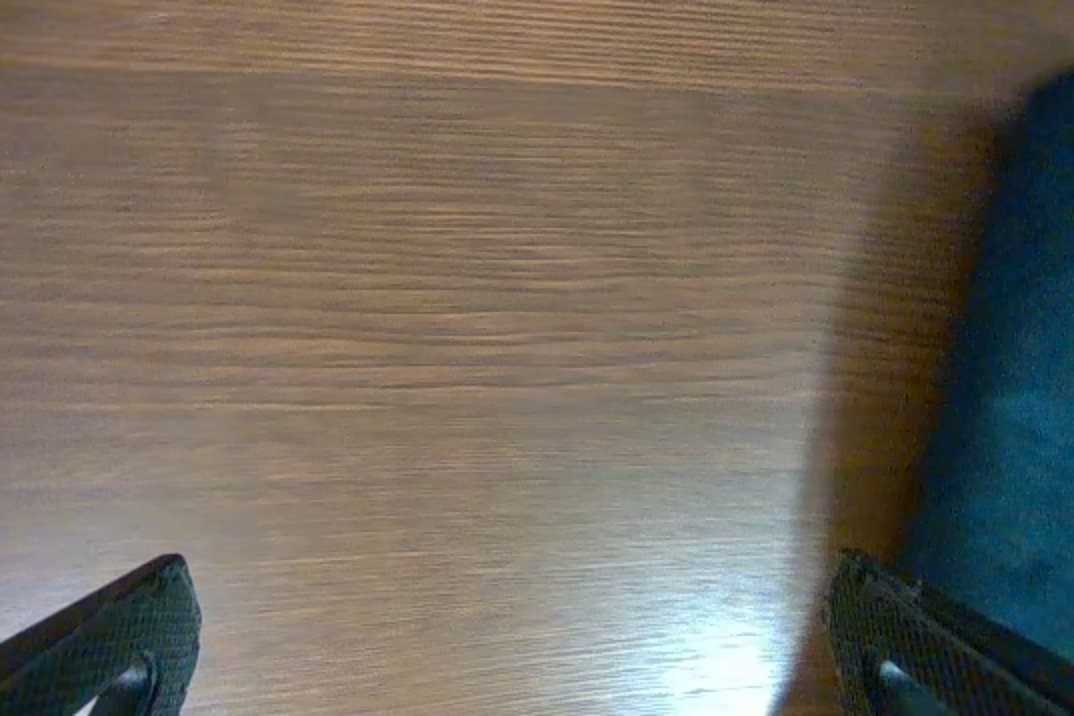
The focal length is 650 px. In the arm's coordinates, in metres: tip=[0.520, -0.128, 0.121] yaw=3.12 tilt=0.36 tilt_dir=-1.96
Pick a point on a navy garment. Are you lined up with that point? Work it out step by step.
Navy garment: at (1031, 537)
Spot straight below the gripper: (461, 412)
Offset right in the image ~ 0.184 m
Offset up in the image ~ -0.037 m
Image right, in the arm's axes = (cos(yaw), sin(yaw)) = (cos(3.12), sin(3.12)) = (-1.000, 0.022)
Image up, in the arm's axes = (-sin(yaw), cos(yaw)) = (-0.022, -1.000)
Move = offset right * image right + offset up * image up = 0.184 * (-1.000, 0.022) + (-0.037) * (-0.022, -1.000) = (-0.183, 0.041) m
New position = tip + move = (0.520, -0.128) + (-0.183, 0.041) = (0.337, -0.087) m
Distance to move = sqrt((-0.183)**2 + 0.041**2) = 0.188 m
Lined up (within 0.02 m)? 0.188 >= 0.02, so no
